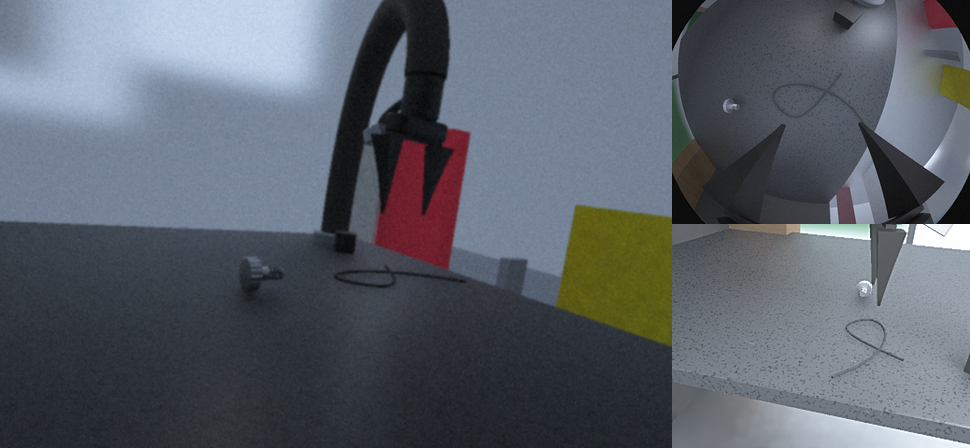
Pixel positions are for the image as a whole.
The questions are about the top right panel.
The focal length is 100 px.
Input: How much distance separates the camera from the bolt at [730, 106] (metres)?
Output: 0.18 m
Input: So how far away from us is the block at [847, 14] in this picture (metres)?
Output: 0.11 m
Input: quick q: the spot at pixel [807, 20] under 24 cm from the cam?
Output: yes
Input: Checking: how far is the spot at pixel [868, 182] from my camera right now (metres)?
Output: 1.31 m
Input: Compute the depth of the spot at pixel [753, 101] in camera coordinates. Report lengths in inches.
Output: 8 in
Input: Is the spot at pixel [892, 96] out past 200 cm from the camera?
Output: no
